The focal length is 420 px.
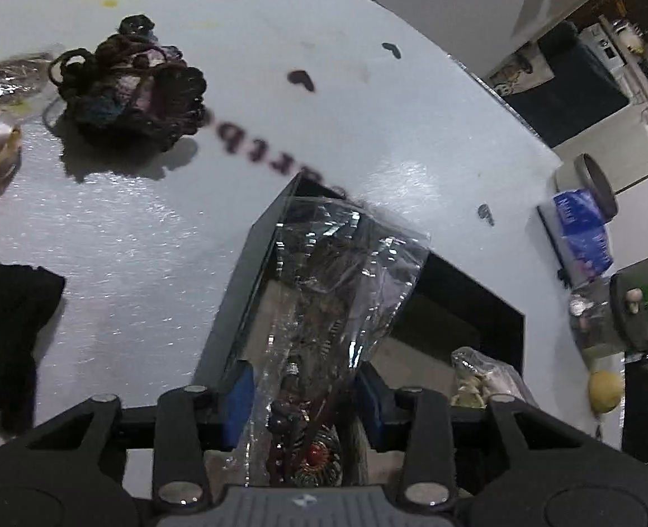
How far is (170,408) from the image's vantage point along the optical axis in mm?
89

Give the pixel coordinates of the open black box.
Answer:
(472,302)

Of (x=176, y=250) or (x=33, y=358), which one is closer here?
(x=33, y=358)

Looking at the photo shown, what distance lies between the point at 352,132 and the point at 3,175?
0.282m

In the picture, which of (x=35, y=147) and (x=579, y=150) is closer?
(x=35, y=147)

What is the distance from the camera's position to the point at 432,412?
3.59 inches

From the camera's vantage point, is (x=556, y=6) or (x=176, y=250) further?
(x=556, y=6)

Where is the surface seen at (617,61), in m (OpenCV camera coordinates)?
(1.874, -1.284, 1.922)

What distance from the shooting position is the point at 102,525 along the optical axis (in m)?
0.046

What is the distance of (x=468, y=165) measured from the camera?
44.3 centimetres

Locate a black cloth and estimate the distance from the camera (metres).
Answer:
[3, 330], 0.154 metres

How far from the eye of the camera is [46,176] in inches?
8.34

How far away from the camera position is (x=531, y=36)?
3.162 ft

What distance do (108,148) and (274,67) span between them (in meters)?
0.173

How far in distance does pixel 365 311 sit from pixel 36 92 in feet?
0.867

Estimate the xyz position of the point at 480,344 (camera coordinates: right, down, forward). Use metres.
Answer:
(0.125, 0.063, 0.311)

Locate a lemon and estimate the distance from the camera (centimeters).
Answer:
(605, 389), 41.5 centimeters

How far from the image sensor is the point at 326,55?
0.387 meters

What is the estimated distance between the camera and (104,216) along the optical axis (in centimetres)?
22.5

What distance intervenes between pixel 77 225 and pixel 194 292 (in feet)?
0.272
